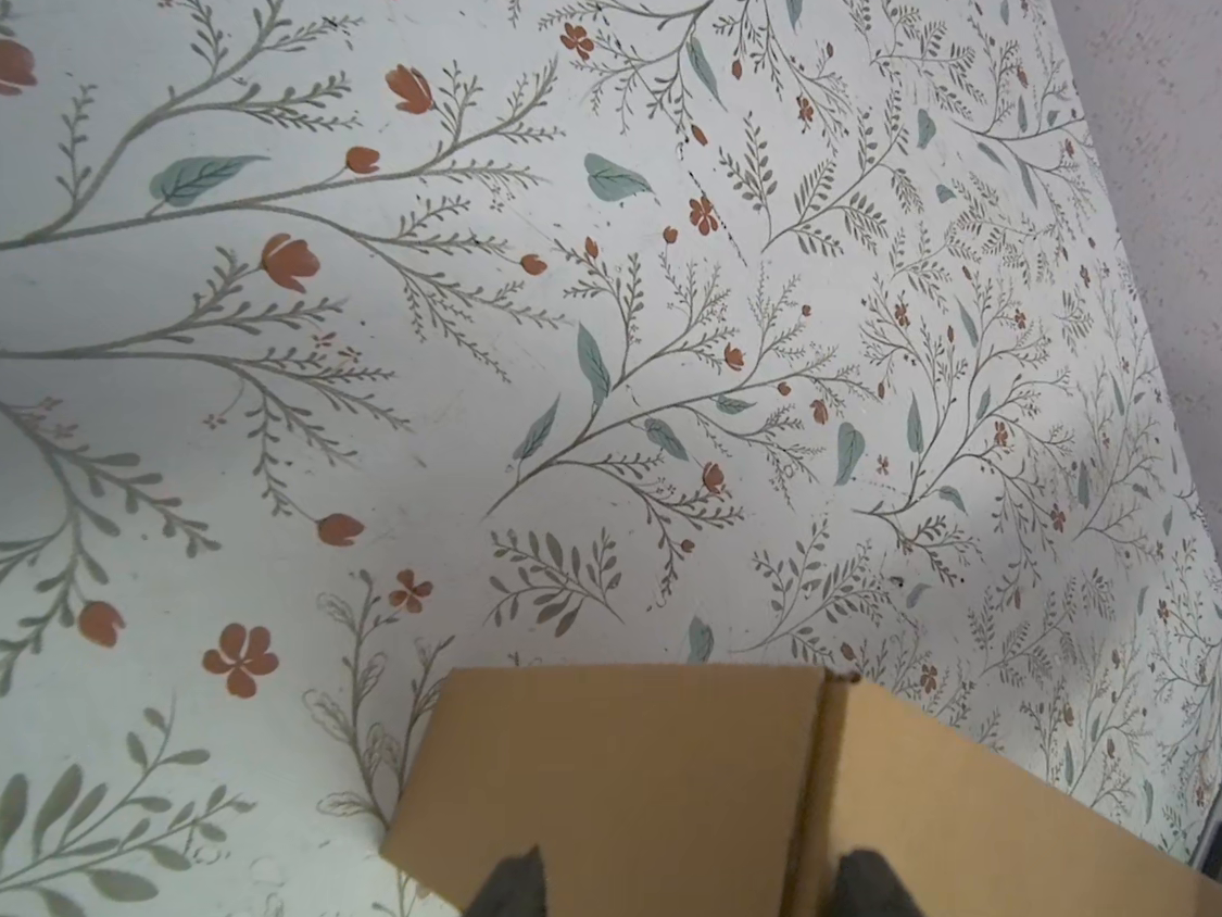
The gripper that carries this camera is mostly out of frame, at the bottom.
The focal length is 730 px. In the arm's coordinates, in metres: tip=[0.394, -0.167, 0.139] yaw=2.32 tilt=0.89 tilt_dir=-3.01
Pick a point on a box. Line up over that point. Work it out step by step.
Box: pixel (693, 784)
Spot straight below the gripper: (697, 888)
Offset right in the image ~ 0.008 m
Offset up in the image ~ 0.010 m
Image right, in the arm's axes = (cos(yaw), sin(yaw)) = (cos(2.32), sin(2.32)) = (-0.681, 0.732)
Image up, in the arm's axes = (-sin(yaw), cos(yaw)) = (-0.732, -0.681)
Move = offset right * image right + offset up * image up = 0.008 * (-0.681, 0.732) + 0.010 * (-0.732, -0.681) = (-0.013, -0.001) m
Target = tip + move = (0.394, -0.167) + (-0.013, -0.001) = (0.381, -0.168) m
Length of the move = sqrt((-0.013)**2 + (-0.001)**2) = 0.013 m
Lined up before the move (within 0.02 m)? 0.013 < 0.02, so yes
